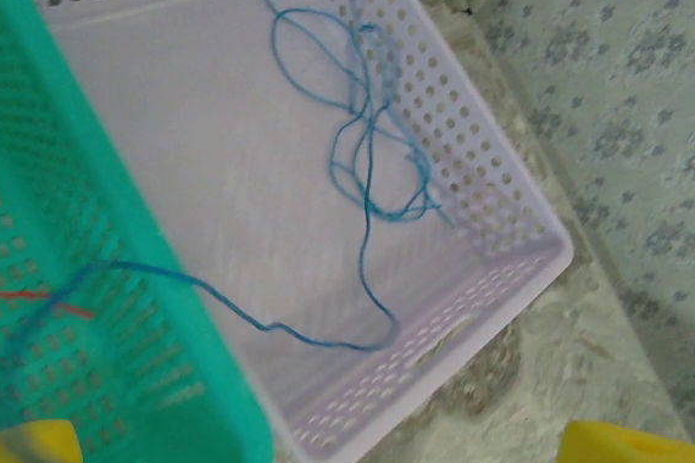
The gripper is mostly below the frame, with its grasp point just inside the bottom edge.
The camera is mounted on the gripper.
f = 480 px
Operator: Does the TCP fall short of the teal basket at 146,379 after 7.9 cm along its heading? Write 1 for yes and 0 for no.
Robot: 1
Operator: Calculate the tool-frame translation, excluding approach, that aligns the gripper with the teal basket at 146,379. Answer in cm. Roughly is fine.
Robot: 9 cm to the left / 9 cm down
